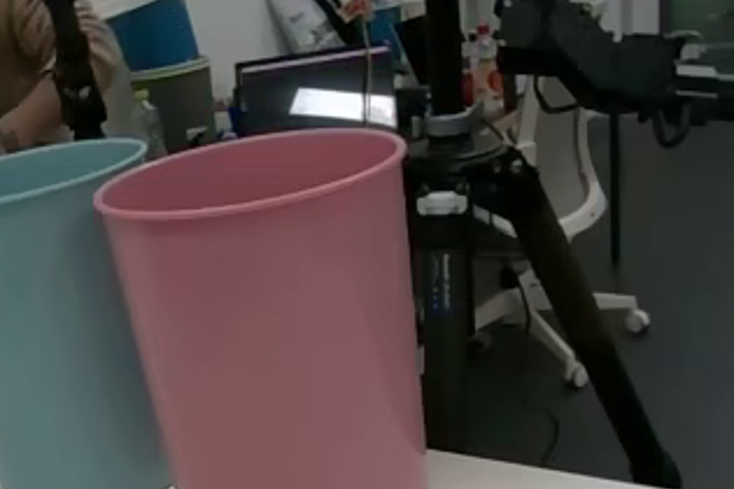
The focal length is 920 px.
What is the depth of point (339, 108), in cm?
130.8
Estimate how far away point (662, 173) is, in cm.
373.9
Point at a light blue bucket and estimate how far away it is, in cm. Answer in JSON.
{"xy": [22, 278], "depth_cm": 54.0}
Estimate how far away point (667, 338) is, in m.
2.363
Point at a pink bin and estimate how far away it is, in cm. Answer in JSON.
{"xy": [276, 329], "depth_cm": 43.4}
